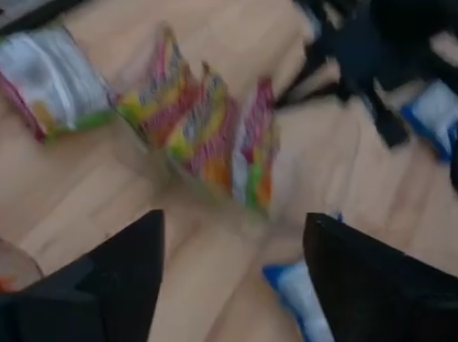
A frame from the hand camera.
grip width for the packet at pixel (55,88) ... 9.5 centimeters
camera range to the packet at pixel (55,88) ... 37.7 centimeters
